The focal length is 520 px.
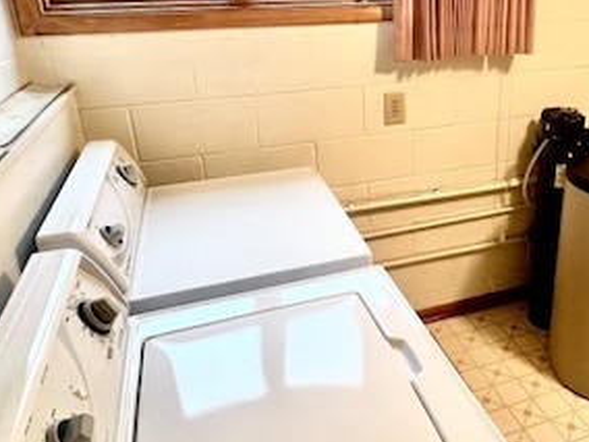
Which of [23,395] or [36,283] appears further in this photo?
[36,283]

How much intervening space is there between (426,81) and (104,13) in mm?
1099

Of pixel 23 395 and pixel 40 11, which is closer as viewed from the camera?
pixel 23 395

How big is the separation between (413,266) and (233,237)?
105cm

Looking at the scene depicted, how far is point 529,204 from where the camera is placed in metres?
2.17

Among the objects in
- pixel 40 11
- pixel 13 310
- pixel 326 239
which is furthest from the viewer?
pixel 40 11

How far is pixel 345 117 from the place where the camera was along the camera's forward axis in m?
1.93

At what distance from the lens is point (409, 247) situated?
2219mm

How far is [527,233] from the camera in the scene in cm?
227

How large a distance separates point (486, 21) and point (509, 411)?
1.42 m

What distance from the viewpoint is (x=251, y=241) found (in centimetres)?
145

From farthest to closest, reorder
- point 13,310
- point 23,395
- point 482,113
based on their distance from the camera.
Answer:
point 482,113 > point 13,310 > point 23,395

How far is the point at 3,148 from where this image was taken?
1180 millimetres

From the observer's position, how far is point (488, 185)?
83.8 inches

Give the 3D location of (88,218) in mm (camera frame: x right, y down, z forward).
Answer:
(-407, -17, 1228)

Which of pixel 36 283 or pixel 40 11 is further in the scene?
pixel 40 11

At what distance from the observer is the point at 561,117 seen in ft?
6.17

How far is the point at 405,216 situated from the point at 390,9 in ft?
2.73

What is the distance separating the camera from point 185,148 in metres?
1.90

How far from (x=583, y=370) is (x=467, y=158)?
0.91 meters

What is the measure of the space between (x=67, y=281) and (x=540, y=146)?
1746 mm

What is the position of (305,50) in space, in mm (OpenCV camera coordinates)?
(56, -602, 1812)

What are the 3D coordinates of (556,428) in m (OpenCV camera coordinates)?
(0.92, 0.71, 1.74)
